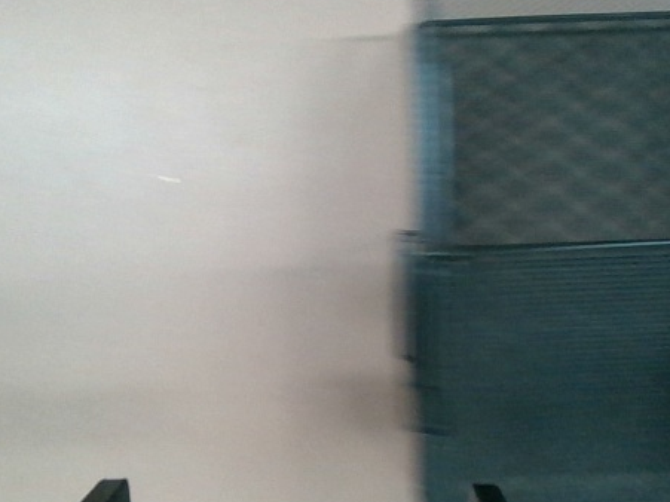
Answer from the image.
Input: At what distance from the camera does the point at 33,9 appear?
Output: 38.9cm
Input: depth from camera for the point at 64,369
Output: 41.1cm
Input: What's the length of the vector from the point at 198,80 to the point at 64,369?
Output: 22.5cm
